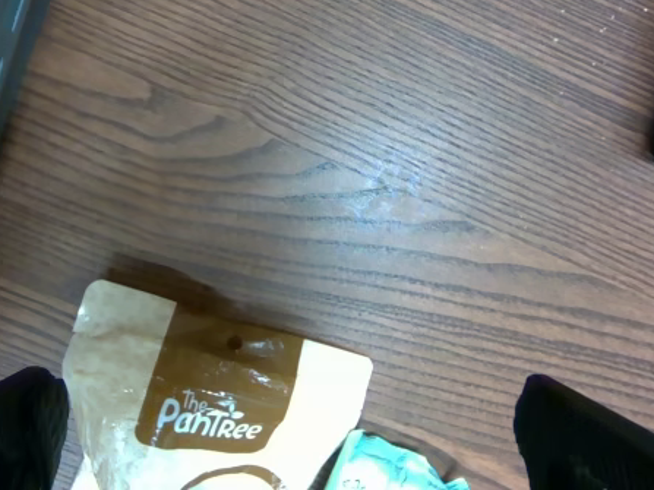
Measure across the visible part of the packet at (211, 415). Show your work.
Real size ≈ 14.3 cm
Edges: (63, 373), (333, 451)
Size in pixels = √((333 − 63)² + (451 − 373)²) = 281 px
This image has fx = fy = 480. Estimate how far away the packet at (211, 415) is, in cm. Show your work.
Depth = focal length × real size / size in pixels = 480 × 14.3 / 281 = 24.4 cm
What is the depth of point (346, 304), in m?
0.26
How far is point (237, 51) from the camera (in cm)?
24.4
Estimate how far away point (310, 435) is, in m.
0.25
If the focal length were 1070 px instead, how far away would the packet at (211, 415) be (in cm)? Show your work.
Depth = focal length × real size / size in pixels = 1070 × 14.3 / 281 = 54.5 cm
